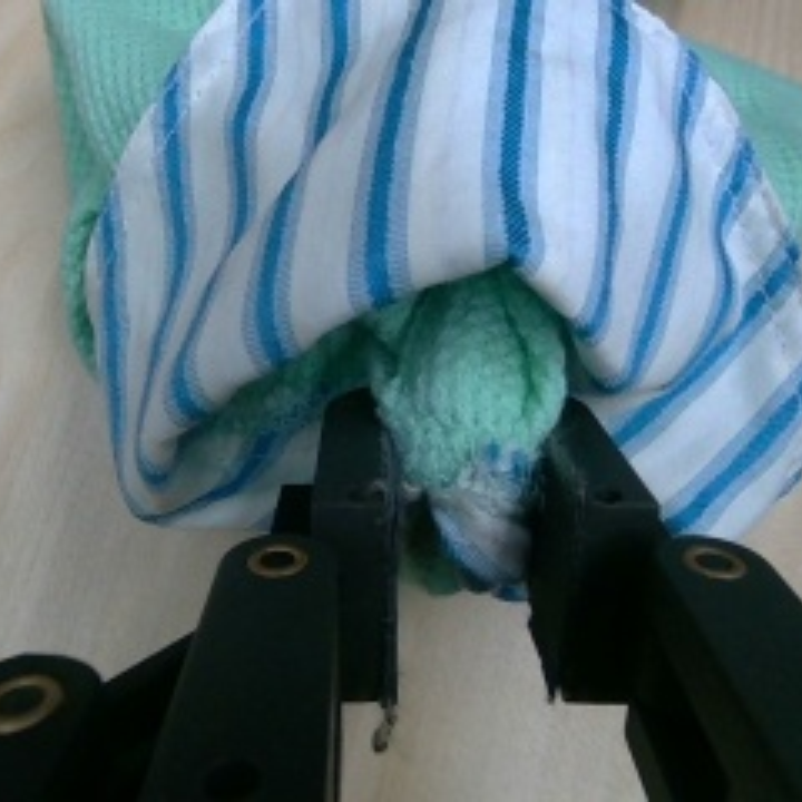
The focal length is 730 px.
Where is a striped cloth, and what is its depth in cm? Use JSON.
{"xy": [432, 185], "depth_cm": 7.3}
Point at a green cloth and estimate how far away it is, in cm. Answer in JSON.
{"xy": [472, 375], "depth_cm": 8.7}
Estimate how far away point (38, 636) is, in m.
0.136
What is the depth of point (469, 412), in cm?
8.6
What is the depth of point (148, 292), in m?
0.093
